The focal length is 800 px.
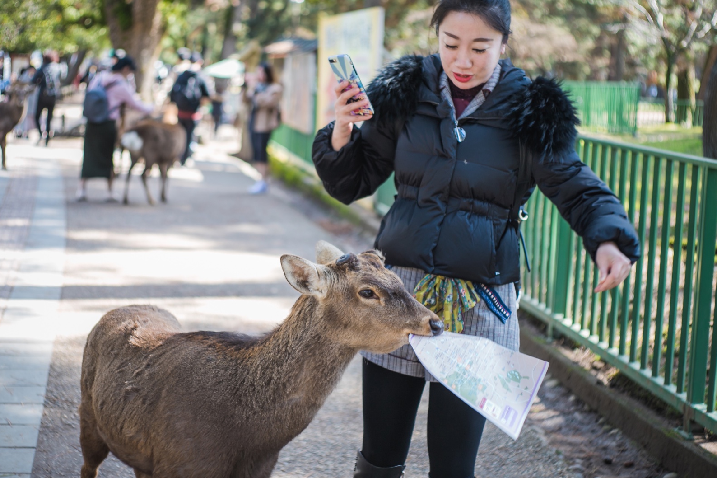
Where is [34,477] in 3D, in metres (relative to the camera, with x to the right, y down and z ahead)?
(-1.69, 1.25, 4.16)

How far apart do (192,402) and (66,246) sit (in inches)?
287

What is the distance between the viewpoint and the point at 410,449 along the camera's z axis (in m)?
5.02

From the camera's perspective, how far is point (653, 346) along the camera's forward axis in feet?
17.2

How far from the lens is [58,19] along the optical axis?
25.2ft

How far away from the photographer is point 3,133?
192 inches

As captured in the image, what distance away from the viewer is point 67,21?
9.45m

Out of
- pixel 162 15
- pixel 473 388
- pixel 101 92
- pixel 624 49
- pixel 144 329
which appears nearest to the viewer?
pixel 473 388

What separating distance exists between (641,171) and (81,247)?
22.0 ft

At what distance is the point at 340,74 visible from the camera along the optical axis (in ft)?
9.70

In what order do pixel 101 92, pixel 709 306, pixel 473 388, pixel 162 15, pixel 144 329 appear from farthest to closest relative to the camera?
pixel 162 15
pixel 101 92
pixel 709 306
pixel 144 329
pixel 473 388

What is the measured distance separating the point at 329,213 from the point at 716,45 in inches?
292

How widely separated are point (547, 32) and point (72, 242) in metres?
28.5

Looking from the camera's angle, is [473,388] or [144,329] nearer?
[473,388]

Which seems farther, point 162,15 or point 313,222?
point 162,15

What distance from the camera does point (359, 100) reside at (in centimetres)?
290

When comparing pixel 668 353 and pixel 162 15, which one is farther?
pixel 162 15

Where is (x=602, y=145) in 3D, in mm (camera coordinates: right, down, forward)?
(1902, -731, 6223)

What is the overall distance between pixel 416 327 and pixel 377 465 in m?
0.65

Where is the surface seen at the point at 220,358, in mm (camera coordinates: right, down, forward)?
(-538, 467, 3112)

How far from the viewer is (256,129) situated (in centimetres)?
1567

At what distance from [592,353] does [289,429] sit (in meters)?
3.87

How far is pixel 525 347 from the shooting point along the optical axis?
680cm
